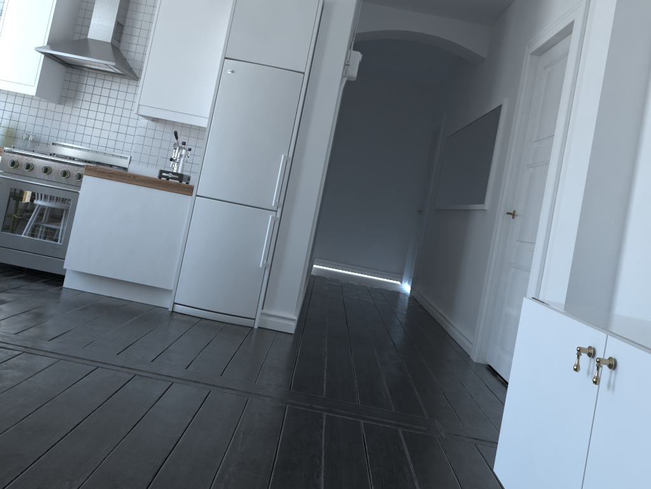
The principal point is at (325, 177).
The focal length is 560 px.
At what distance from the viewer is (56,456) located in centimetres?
172

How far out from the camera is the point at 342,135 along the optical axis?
29.0ft

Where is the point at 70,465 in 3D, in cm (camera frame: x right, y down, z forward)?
(-77, 86, 168)

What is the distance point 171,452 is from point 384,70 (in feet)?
23.5

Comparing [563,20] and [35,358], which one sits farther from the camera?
[563,20]

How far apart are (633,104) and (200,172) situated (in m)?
2.68

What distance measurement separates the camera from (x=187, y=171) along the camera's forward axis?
463cm

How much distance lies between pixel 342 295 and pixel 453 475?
4060 mm

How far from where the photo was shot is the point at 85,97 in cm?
481

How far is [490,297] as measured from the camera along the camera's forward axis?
4173 millimetres

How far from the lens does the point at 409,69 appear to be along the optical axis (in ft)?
26.6

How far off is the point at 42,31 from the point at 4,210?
4.76 ft

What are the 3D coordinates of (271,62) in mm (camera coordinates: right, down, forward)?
(-385, -816, 3960)

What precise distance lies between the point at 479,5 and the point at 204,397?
14.6 feet

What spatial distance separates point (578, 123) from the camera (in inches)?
106

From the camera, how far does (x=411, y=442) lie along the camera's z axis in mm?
2383

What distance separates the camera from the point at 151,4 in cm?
485

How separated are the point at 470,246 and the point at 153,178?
9.13 ft

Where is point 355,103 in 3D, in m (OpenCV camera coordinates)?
(0.47, -1.17, 8.86)

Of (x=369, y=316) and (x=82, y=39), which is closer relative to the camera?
(x=82, y=39)

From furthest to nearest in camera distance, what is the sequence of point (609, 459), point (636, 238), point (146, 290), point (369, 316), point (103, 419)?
point (369, 316) → point (146, 290) → point (636, 238) → point (103, 419) → point (609, 459)

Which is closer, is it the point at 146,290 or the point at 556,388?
the point at 556,388

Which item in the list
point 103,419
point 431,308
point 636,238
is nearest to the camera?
point 103,419
